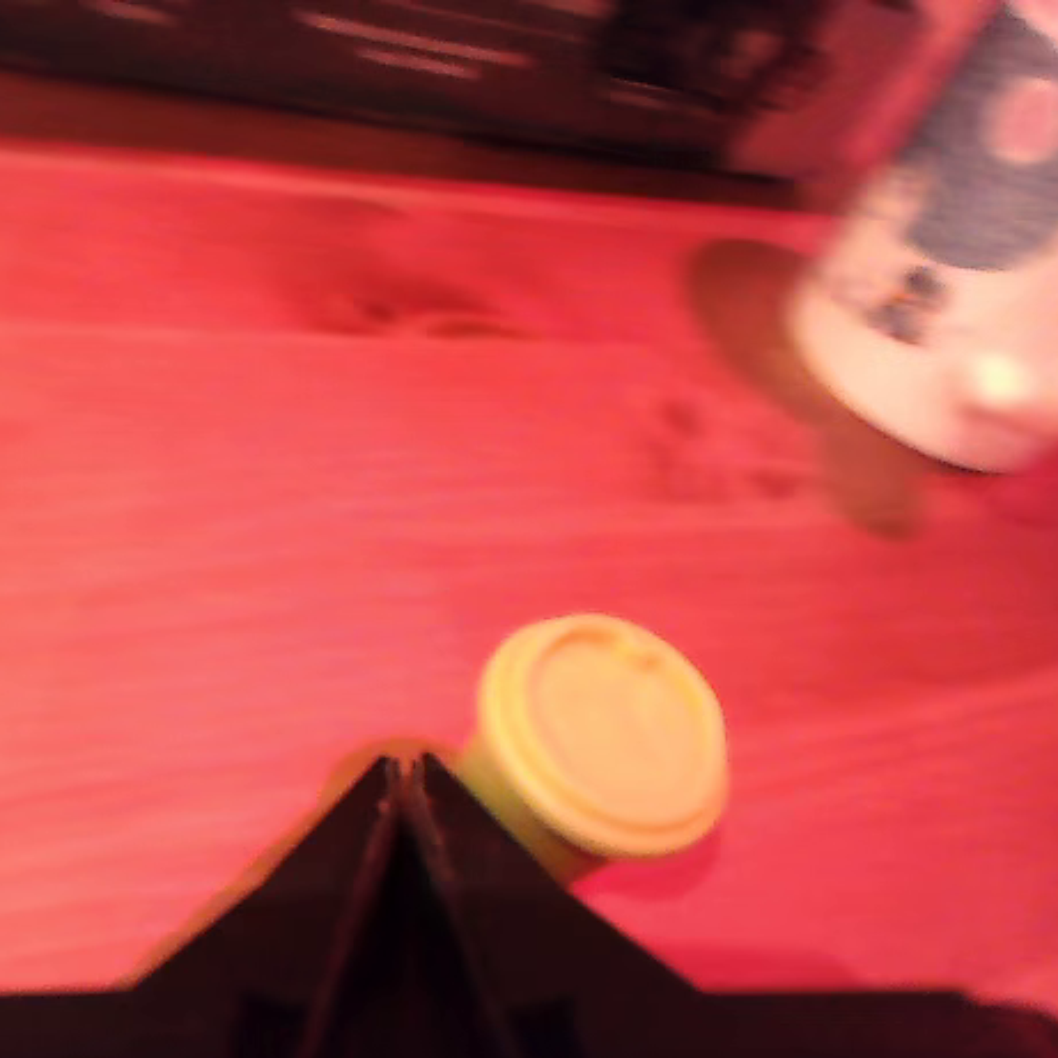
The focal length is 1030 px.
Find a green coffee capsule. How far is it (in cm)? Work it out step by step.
Position in the image: (604, 735)
Endpoints: (501, 646), (693, 843)
Size in pixels = √((693 − 501)² + (843 − 646)²) = 275 px
Real size ≈ 3.0 cm
Depth = focal length × real size ÷ size in pixels = 1030 × 3.0 ÷ 275 = 11.2 cm
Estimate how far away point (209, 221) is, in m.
0.212
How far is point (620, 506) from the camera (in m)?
0.199
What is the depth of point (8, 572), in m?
0.143
